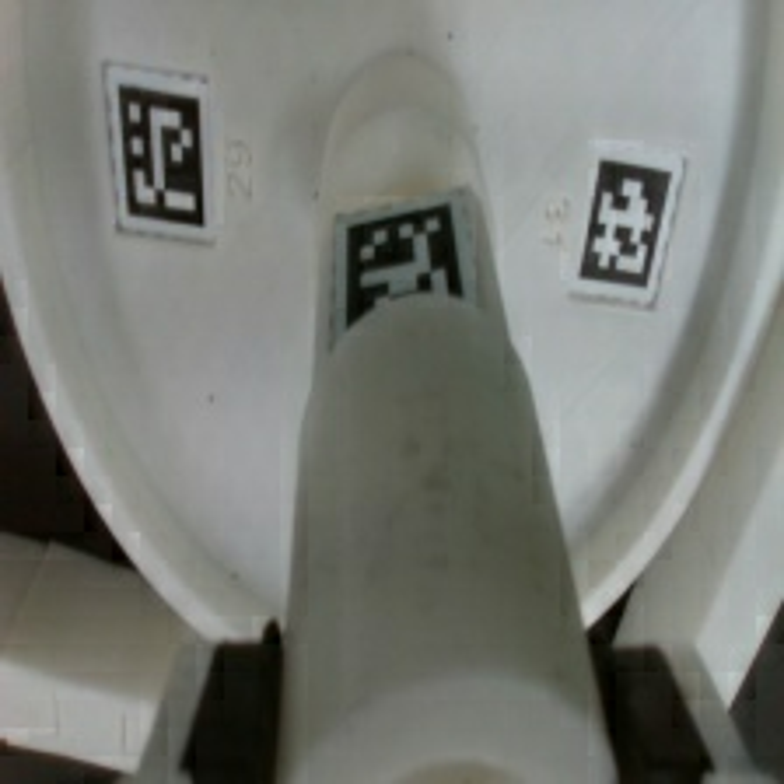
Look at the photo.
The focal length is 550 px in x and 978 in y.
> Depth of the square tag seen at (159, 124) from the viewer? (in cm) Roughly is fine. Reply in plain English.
I'd say 14 centimetres.
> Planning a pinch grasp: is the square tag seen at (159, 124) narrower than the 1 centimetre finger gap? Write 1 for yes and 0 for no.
0
